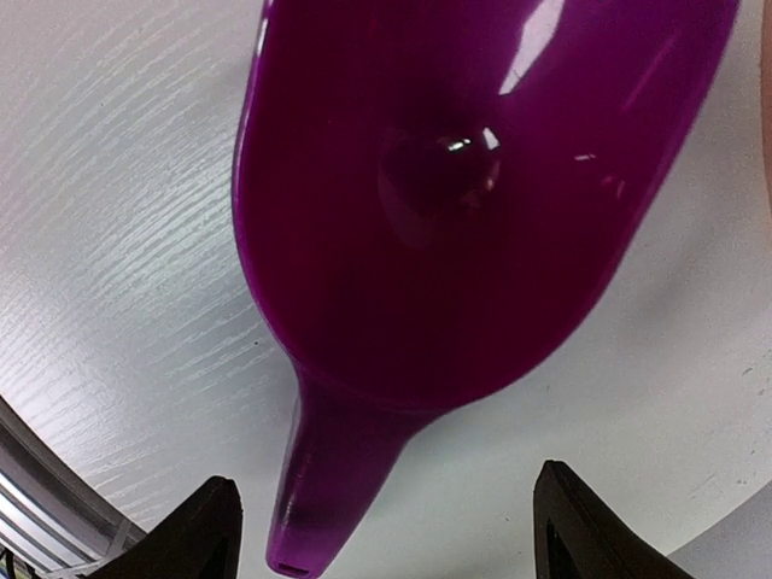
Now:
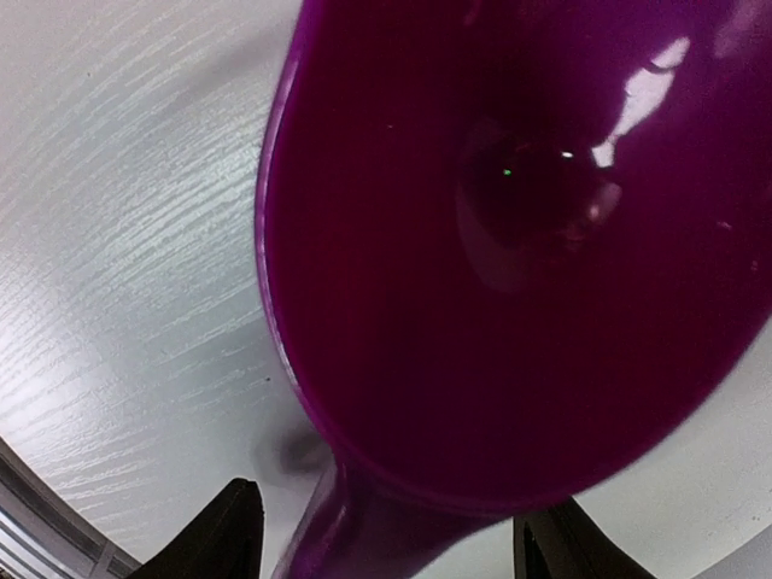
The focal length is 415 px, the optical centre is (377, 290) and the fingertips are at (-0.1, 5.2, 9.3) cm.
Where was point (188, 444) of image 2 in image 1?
[193, 408]
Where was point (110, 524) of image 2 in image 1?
[124, 498]
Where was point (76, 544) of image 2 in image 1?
[93, 524]
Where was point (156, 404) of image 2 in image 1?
[164, 373]
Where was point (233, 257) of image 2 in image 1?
[224, 242]
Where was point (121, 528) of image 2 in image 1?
[134, 501]
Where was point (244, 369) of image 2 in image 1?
[236, 335]
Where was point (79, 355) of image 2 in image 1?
[97, 336]
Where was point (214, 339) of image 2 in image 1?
[211, 311]
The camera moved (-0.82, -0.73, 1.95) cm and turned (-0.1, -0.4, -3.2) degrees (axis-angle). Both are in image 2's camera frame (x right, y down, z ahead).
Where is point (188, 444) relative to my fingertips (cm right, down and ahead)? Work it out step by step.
Same point in image 1: (193, 408)
Lens distortion: too large to triangulate
Estimated depth ≈ 9.4 cm
Right of the camera ≈ -4.8 cm
Down from the camera ≈ 3.9 cm
Offset = (right, down, depth) - fingertips = (-4.8, 3.9, 9.4) - (-0.1, 5.2, 9.3) = (-4.7, -1.3, 0.1) cm
If I closed now, would that point be between the fingertips? maybe
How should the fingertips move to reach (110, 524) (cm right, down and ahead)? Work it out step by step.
Same point in image 1: (124, 498)
Lens distortion: too large to triangulate
Estimated depth ≈ 11.3 cm
Right of the camera ≈ -9.8 cm
Down from the camera ≈ 8.5 cm
Offset = (right, down, depth) - fingertips = (-9.8, 8.5, 11.3) - (-0.1, 5.2, 9.3) = (-9.7, 3.3, 2.0) cm
If I closed now, would that point be between the fingertips? no
